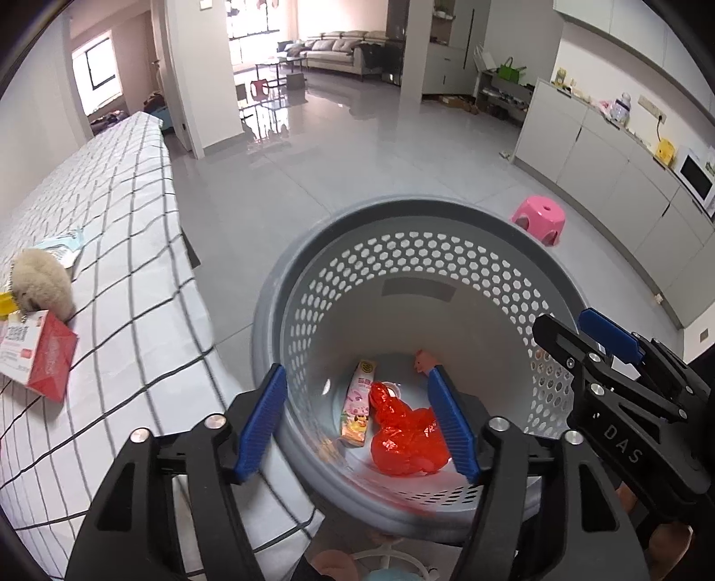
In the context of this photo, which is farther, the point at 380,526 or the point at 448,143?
the point at 448,143

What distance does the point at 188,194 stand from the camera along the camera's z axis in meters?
1.433

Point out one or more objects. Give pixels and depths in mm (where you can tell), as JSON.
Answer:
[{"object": "pink snack packet", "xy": [358, 405], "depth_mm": 355}, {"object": "checked tabletop", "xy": [112, 215]}, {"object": "small pink scrap", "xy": [425, 359], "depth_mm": 387}, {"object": "red plastic bag", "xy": [407, 436], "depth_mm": 260}]

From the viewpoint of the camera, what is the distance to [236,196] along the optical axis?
4.562 ft

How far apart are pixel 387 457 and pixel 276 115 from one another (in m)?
2.907

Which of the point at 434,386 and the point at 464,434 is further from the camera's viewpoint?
the point at 434,386

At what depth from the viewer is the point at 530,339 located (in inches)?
9.44

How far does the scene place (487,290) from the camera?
0.905 feet

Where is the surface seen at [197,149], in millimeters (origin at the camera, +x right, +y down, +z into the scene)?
(-1269, -1181, 1659)

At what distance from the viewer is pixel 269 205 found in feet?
4.403

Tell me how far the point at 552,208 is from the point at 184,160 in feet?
8.767

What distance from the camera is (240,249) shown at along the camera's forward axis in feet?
3.797

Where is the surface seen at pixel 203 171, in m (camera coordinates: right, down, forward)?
(-1.115, -0.916, 1.588)

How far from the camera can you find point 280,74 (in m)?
3.221

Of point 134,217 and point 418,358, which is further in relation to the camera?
point 418,358

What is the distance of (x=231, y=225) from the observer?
1252 mm

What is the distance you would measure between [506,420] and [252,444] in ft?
0.268

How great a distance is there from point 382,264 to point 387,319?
0.311 ft
